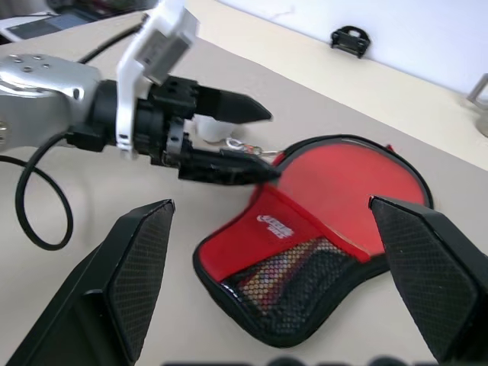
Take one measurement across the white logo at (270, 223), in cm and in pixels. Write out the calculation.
Real size ~ 3.6 cm
Edges: (258, 215), (288, 236)
Size in pixels = sqrt((288 - 258)**2 + (236 - 215)**2) = 37 px
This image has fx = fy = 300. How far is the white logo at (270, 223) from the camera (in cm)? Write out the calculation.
Distance = focal length * real size / size in pixels = 300 * 3.6 / 37 = 29.2 cm
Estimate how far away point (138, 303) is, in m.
0.072
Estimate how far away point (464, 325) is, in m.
0.061
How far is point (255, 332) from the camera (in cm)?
23.4
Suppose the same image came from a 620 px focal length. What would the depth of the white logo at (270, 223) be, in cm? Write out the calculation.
Distance = focal length * real size / size in pixels = 620 * 3.6 / 37 = 60.3 cm
